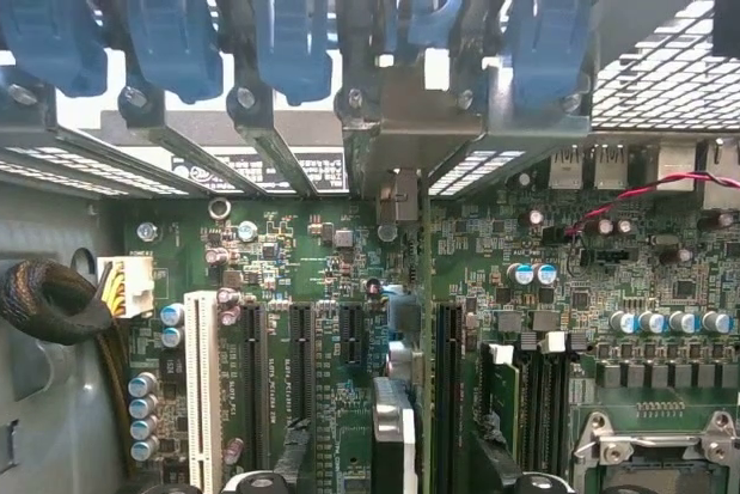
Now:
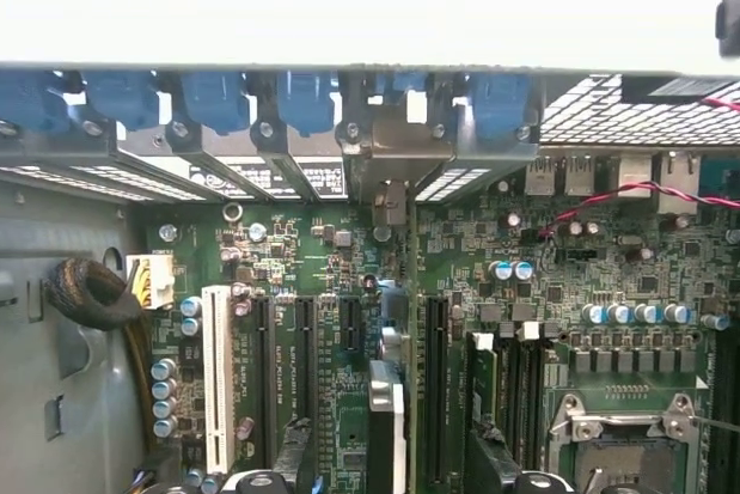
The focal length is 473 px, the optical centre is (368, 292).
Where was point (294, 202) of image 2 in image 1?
[289, 198]
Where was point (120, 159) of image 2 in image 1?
[64, 138]
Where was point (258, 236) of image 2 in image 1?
[249, 235]
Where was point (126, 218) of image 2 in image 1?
[99, 215]
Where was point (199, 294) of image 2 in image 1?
[181, 301]
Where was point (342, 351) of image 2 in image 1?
[342, 364]
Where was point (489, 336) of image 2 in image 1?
[508, 348]
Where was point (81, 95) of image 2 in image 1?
[8, 53]
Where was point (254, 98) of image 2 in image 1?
[229, 57]
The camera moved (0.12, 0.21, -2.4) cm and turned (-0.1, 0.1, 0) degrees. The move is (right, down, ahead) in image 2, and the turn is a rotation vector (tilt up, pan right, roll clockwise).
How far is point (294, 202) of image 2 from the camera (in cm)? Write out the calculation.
Match in image 1: (289, 198)
Lens distortion: small
With the camera's turn undone = (289, 198) rotated by (0.1, -0.1, 0) degrees = (288, 197)
Shift in x = 288 - 294 = -6 px, too small to triangulate
Depth by eye: about 22.0 cm
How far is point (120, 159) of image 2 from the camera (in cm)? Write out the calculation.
Match in image 1: (64, 138)
Lens distortion: small
With the camera's turn undone = (64, 138) rotated by (0.1, -0.1, 0) degrees = (63, 137)
Shift in x = 63 - 120 = -57 px
Pixels from centre = 63 - 368 = -305 px
Depth = (focal length * move right - pixels from centre * move ahead) / shift = (473 * 0.12 - (-305) * (-2.4)) / (-57) = (56.76 - 732) / (-57) = -675.24 / (-57) = 11.8 cm
